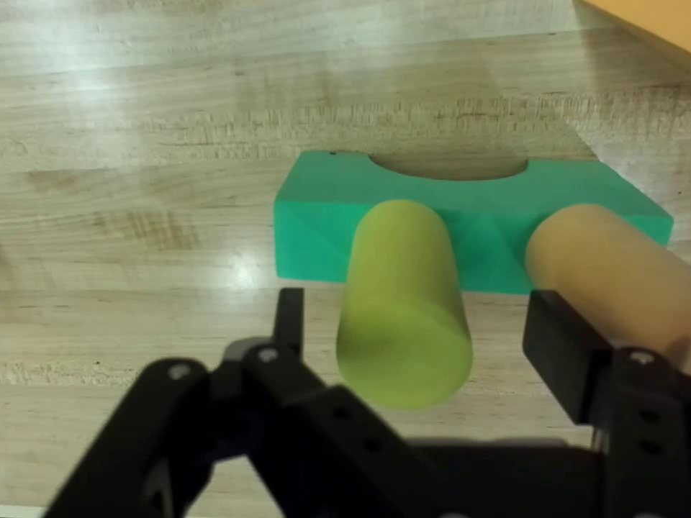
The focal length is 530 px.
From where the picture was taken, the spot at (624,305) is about 14.8 cm away.
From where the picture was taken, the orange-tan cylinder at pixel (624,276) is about 15.4 cm away.
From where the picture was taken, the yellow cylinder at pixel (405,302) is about 14.6 cm away.
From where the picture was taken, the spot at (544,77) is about 25.1 cm away.
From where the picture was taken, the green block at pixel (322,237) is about 21.4 cm away.
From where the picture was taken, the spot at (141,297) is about 32.8 cm away.
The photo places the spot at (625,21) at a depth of 22.1 cm.
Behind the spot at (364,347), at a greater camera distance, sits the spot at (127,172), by 14.3 cm.
